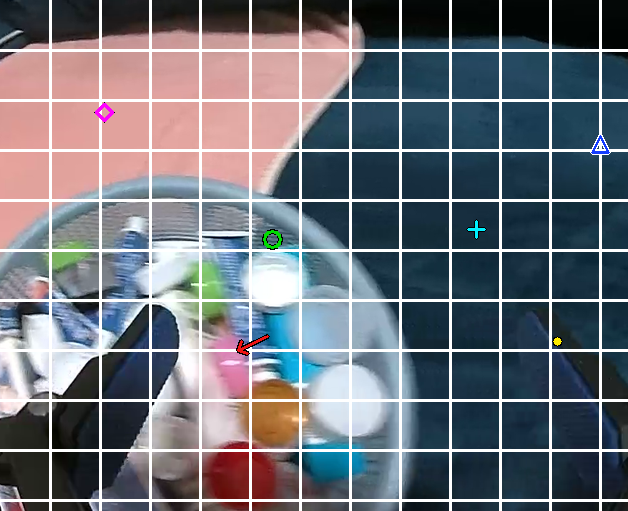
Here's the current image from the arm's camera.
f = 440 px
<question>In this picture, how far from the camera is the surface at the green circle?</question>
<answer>25.1 cm.</answer>
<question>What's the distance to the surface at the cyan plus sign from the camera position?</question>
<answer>32.1 cm.</answer>
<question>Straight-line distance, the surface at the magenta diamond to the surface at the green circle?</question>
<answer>27.6 cm.</answer>
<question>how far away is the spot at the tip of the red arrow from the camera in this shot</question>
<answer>20.4 cm.</answer>
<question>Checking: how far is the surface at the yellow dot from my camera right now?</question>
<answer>9.2 cm.</answer>
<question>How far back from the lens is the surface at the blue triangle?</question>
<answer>38.1 cm.</answer>
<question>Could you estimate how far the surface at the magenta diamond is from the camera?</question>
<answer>39.8 cm.</answer>
